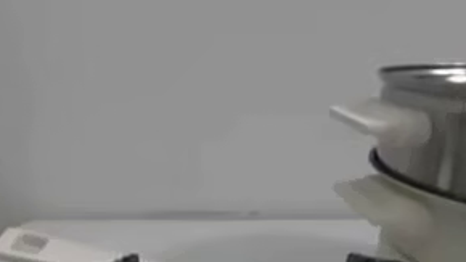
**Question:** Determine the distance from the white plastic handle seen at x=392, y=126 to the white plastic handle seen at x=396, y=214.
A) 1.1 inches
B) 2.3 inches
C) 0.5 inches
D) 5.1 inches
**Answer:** B) 2.3 inches

